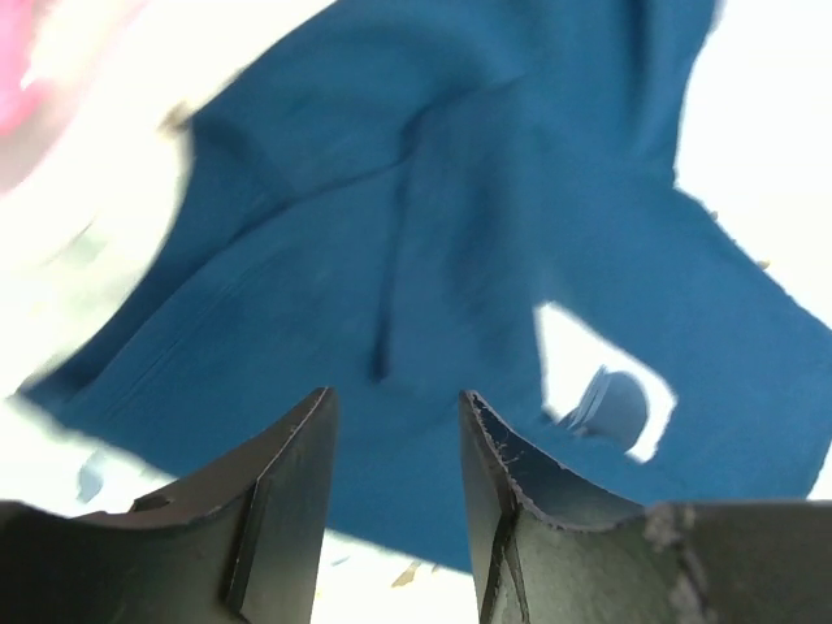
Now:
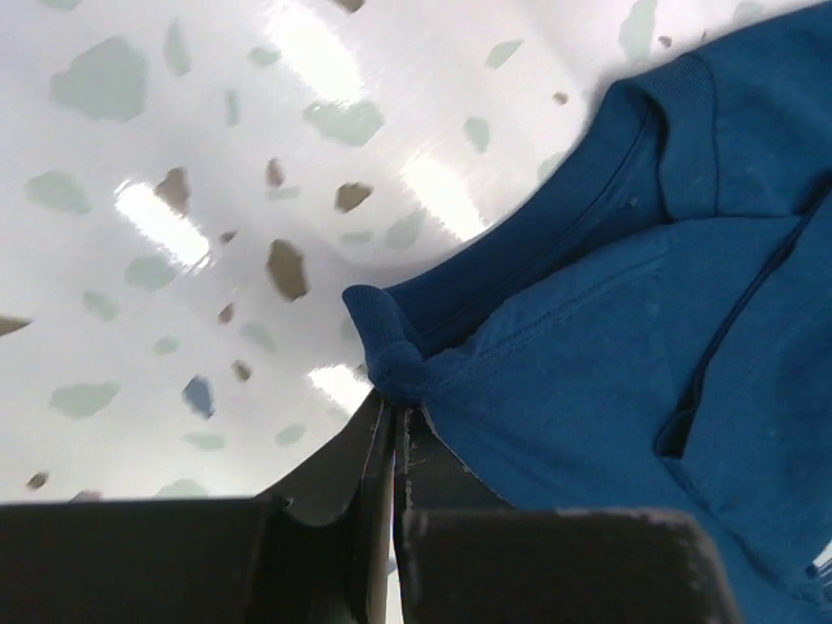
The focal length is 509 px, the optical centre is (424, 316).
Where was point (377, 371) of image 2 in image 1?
moved
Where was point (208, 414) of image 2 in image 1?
out of view
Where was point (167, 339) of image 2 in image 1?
out of view
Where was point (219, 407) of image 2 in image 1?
out of view
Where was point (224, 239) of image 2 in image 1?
out of view
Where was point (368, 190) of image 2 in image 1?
out of view
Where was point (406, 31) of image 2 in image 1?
out of view
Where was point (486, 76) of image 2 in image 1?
out of view
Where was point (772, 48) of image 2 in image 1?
[210, 211]
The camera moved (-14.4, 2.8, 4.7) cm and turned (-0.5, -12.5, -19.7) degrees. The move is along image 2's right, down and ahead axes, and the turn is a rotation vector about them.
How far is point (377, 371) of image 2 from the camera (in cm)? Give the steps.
In image 1: it moved, so can't triangulate
Estimated depth ≈ 13.9 cm
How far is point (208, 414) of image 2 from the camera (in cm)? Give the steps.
In image 1: out of view, so can't triangulate
Estimated depth ≈ 18.1 cm
